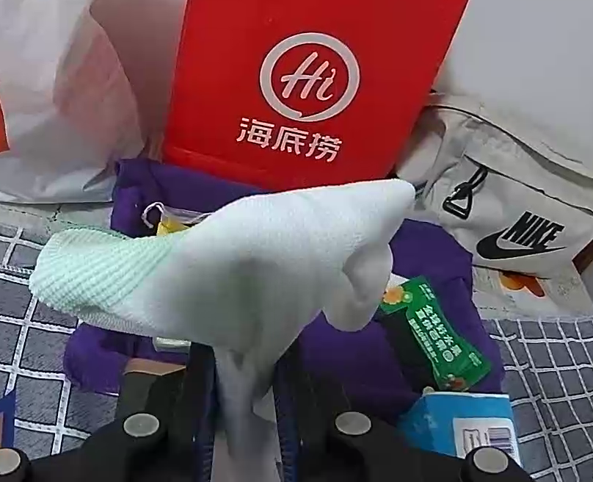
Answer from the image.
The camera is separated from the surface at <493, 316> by 48cm.
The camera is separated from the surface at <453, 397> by 31cm.
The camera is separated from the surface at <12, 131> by 28cm.
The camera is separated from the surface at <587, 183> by 50cm.
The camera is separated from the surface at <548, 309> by 53cm.
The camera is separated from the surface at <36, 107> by 27cm.
